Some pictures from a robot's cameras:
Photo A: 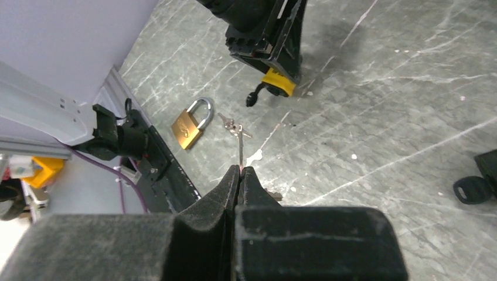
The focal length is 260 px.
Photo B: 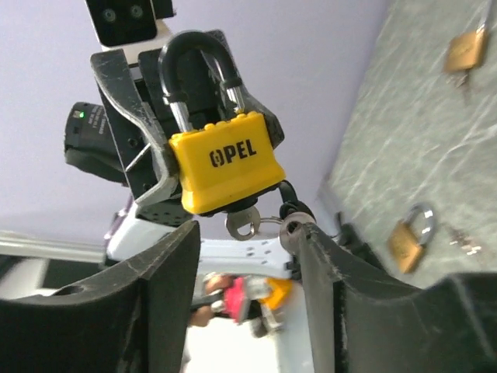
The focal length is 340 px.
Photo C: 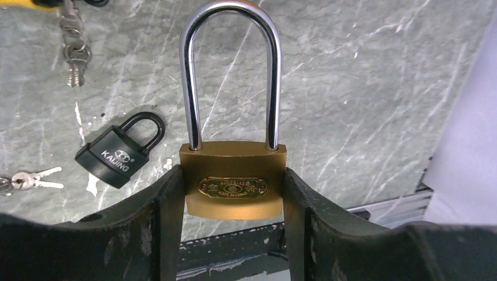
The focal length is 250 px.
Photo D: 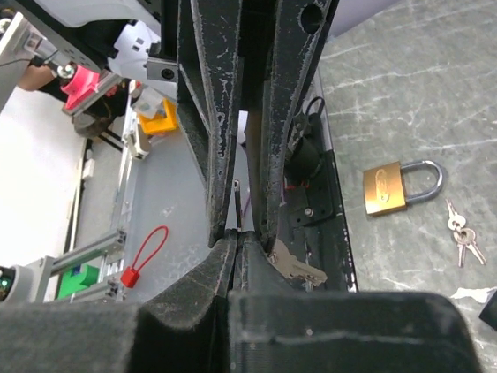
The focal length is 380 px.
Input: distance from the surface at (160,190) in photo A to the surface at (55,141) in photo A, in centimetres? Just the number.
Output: 45.5
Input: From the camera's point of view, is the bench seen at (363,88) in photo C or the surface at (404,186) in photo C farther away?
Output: surface at (404,186) in photo C
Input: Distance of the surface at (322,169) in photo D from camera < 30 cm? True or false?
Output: false
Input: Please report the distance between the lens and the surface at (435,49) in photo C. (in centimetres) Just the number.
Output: 39.2
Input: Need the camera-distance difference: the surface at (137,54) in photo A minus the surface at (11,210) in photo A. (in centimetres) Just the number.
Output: -69.7
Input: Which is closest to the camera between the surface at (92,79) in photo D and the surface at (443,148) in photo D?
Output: surface at (443,148) in photo D
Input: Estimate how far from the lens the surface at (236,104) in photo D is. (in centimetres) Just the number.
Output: 13.1
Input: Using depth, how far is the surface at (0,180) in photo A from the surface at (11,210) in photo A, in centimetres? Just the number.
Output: 39.1
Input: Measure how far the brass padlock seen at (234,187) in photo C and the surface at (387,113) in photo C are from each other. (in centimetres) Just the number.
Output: 37.4
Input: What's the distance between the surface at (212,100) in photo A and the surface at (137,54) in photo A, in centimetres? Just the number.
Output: 32.1
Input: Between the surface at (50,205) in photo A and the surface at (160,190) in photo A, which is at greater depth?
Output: surface at (50,205) in photo A
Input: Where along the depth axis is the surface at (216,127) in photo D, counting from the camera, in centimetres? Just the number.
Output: 13.2
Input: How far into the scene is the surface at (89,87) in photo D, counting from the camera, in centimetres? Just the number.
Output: 135.6
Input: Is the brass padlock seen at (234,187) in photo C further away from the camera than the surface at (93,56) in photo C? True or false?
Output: false
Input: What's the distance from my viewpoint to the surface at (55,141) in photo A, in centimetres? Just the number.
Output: 73.2
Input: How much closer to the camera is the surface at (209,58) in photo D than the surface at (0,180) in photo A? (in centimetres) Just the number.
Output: 96.7
